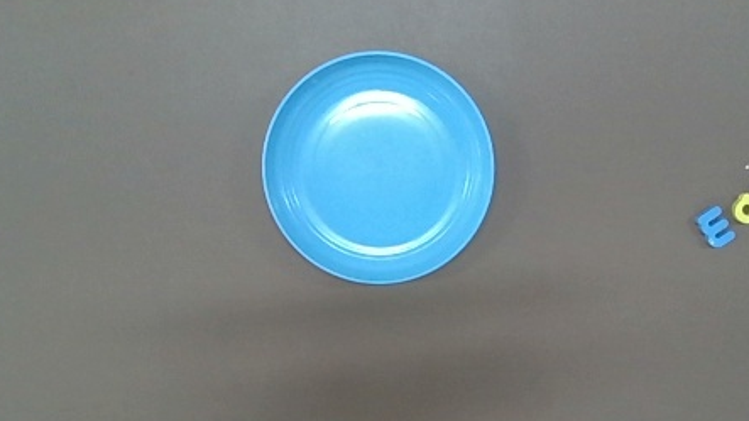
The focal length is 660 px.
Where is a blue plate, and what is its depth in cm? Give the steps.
Location: (379, 151)
Endpoints: (262, 168), (492, 168)
Size in pixels = 492 - 262 = 230 px
Physical size: about 19.6 cm
Depth = focal length * physical size / size in pixels = 660 * 19.6 / 230 = 56.2 cm
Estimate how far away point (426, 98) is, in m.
0.56
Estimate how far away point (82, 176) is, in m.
0.57
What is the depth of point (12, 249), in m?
0.58
